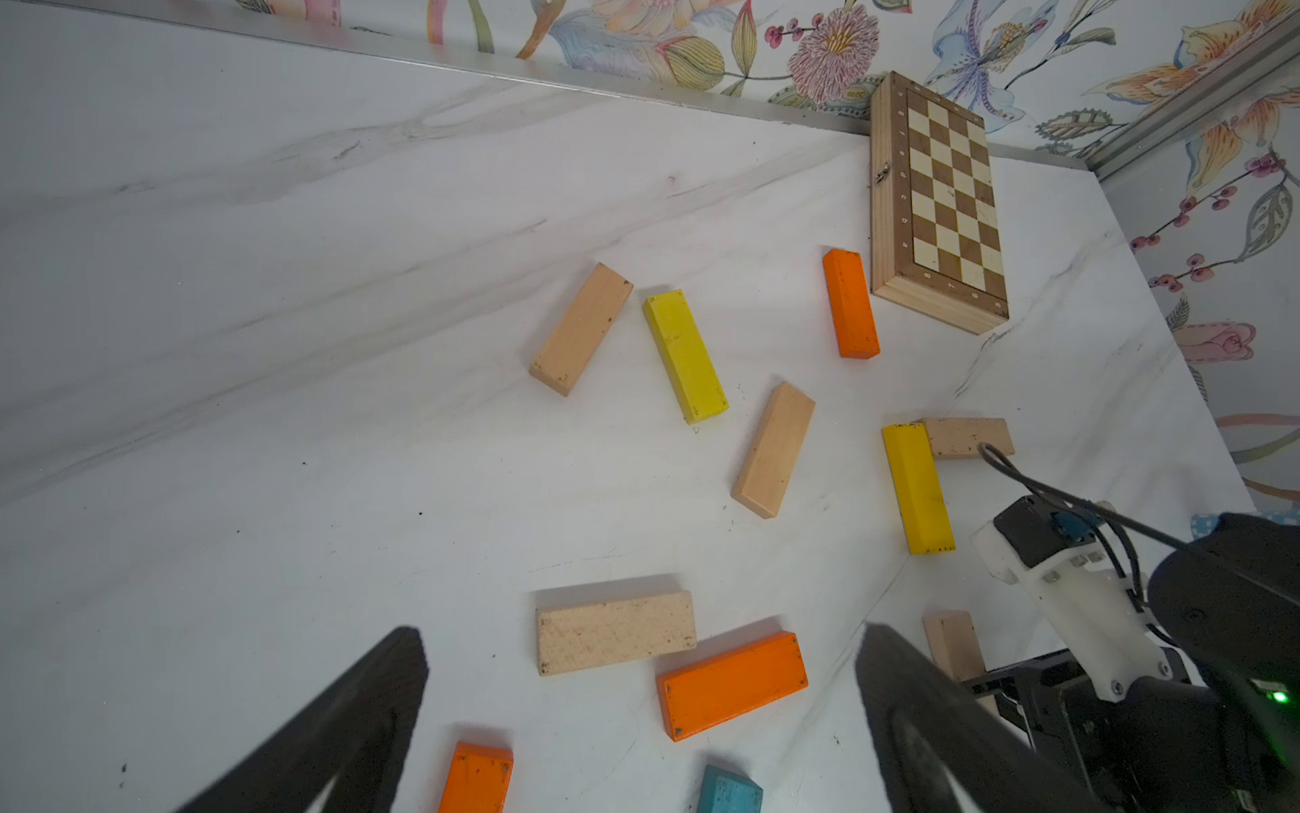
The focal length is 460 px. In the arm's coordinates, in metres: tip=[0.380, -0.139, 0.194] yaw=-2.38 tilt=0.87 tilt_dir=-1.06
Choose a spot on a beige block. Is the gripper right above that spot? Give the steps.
Beige block: at (616, 630)
Going straight down, the gripper lands at: (558, 609)
Gap right in the image ≈ 0.032 m
Gap up in the image ≈ -0.010 m
Image right, in the arm's axes = (cos(yaw), sin(yaw)) = (cos(-2.38), sin(-2.38)) = (-0.724, -0.690)
Image up, in the arm's axes = (-sin(yaw), cos(yaw)) = (0.690, -0.724)
Move = gap right × image right + gap up × image up = 0.032 × (-0.724, -0.690) + (-0.010) × (0.690, -0.724) = (-0.030, -0.015) m
Target = tip + move = (0.380, -0.139) + (-0.030, -0.015) = (0.350, -0.154) m
Length of the move = √((-0.030)² + (-0.015)²) = 0.034 m
Lined up (within 0.02 m)? 0.034 ≥ 0.02, so no
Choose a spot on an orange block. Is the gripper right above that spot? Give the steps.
Orange block: at (730, 683)
Going straight down, the gripper lands at: (558, 609)
Gap right in the image ≈ 0.100 m
Gap up in the image ≈ -0.037 m
Image right, in the arm's axes = (cos(yaw), sin(yaw)) = (cos(-2.38), sin(-2.38)) = (-0.724, -0.690)
Image up, in the arm's axes = (-sin(yaw), cos(yaw)) = (0.690, -0.724)
Move = gap right × image right + gap up × image up = 0.100 × (-0.724, -0.690) + (-0.037) × (0.690, -0.724) = (-0.098, -0.042) m
Target = tip + move = (0.380, -0.139) + (-0.098, -0.042) = (0.282, -0.181) m
Length of the move = √((-0.098)² + (-0.042)²) = 0.107 m
Lined up (within 0.02 m)? 0.107 ≥ 0.02, so no
